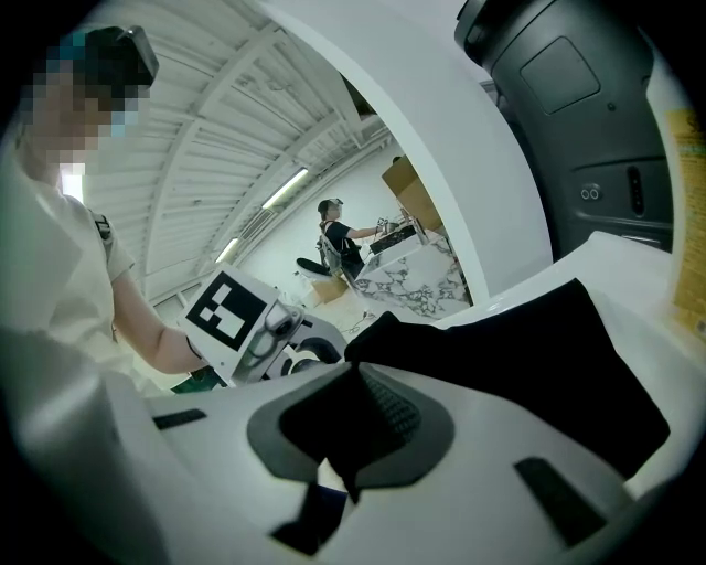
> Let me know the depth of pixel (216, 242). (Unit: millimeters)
3223 mm
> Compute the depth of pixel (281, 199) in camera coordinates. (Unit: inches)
141.1 in
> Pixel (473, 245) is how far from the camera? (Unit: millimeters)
364 mm
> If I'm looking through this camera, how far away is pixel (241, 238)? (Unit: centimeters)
373.4 cm
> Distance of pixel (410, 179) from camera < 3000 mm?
yes
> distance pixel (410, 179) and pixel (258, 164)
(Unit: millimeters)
2581 mm
